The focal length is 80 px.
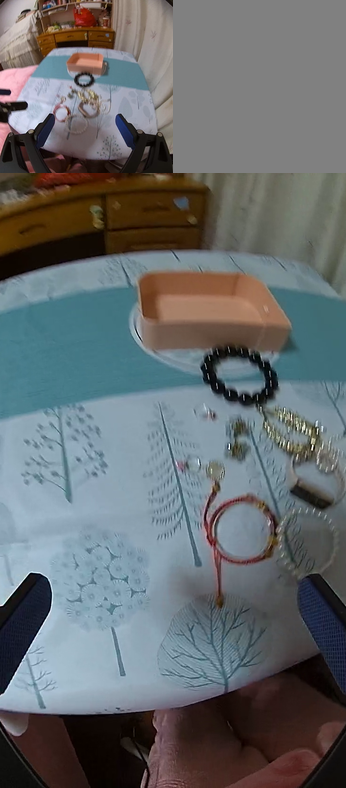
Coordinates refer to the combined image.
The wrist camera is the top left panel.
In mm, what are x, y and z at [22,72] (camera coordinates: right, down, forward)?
(-670, -164, 657)

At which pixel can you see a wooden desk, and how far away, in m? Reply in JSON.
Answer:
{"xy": [77, 38], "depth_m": 0.992}

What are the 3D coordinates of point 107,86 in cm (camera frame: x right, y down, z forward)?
(8.9, -0.2, 33.6)

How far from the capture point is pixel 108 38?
92.3 centimetres

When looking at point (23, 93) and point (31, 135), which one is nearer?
point (31, 135)

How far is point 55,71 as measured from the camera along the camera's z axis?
41.8 cm

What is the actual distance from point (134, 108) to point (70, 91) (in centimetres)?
26.3

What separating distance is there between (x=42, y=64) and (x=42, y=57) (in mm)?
1077

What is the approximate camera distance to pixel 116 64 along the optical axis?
1.426 ft

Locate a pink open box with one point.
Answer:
(86, 63)

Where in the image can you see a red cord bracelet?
(61,112)

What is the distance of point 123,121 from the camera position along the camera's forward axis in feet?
0.293

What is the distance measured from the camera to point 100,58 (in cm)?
43.4

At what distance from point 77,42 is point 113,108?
107.6 cm

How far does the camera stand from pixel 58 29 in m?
0.983

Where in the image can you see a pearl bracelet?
[77,123]

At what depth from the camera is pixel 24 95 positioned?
319 mm

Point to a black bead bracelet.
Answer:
[84, 79]

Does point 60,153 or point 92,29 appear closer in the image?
point 60,153

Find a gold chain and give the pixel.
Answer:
[88,96]

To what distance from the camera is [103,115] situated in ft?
0.843

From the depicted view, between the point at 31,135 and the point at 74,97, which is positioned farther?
the point at 74,97

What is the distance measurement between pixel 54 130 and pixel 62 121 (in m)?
0.043
